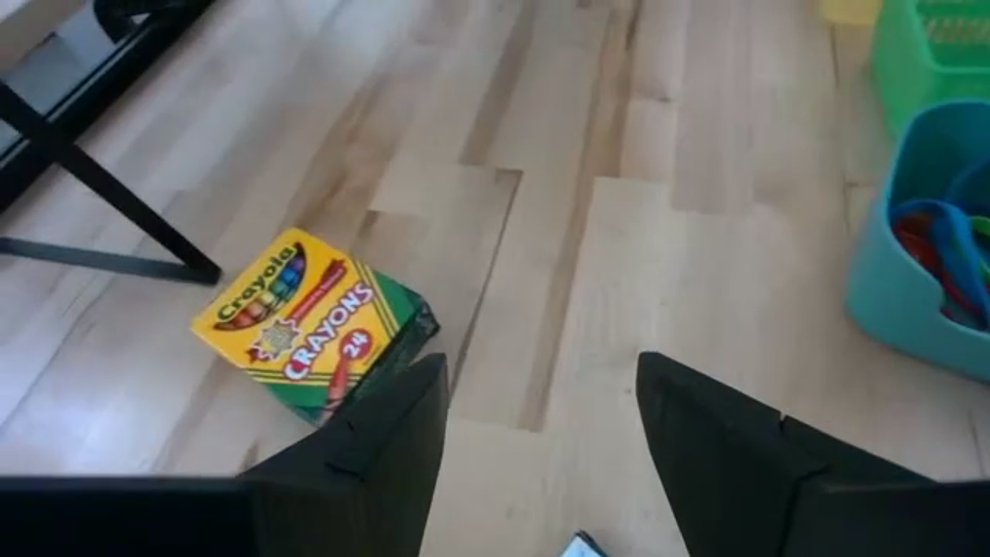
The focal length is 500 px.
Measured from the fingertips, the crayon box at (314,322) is 6.1 in away.
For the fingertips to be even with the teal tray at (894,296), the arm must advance 3.6 in.
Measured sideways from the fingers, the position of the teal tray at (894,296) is 5.9 in to the right.
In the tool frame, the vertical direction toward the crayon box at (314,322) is down.
